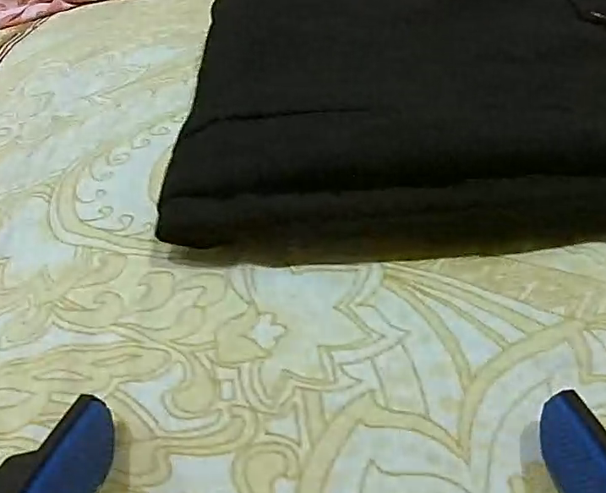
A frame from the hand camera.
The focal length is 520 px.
Depth reading at the black pants at (466, 102)? ~0.165 meters
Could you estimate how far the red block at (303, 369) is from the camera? There isn't a red block in this view.
